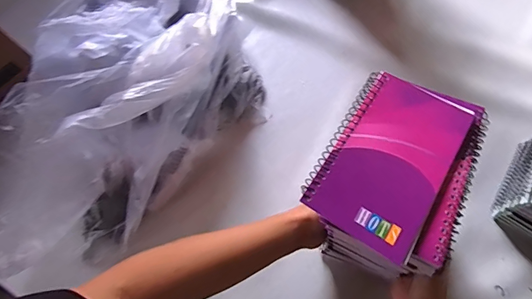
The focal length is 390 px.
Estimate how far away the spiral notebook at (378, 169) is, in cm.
29.8
